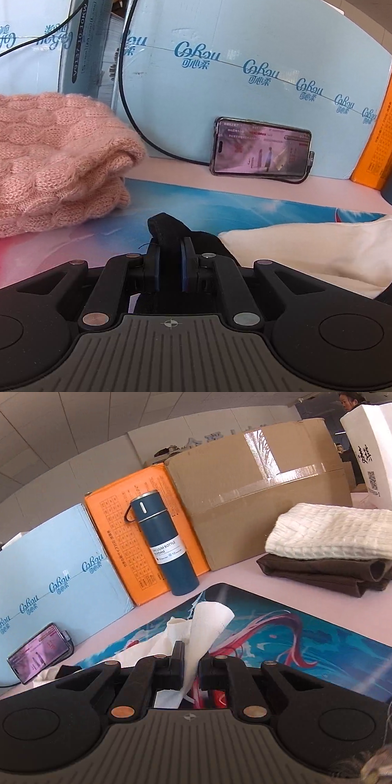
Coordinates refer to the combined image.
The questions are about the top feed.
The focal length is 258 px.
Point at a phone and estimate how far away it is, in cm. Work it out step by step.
Location: (261, 150)
Edges: (259, 177), (265, 122)
Span in pixels = sqrt((265 - 259)^2 + (177 - 122)^2) = 55 px
Real span: about 7.6 cm
Depth = focal length * real span / span in pixels = 258 * 7.6 / 55 = 35.7 cm
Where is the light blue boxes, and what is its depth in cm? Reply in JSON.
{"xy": [240, 47], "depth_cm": 27.4}
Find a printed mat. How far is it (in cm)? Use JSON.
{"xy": [240, 209], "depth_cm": 27.1}
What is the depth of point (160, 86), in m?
0.285
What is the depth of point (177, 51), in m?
0.265
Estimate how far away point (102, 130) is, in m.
0.203
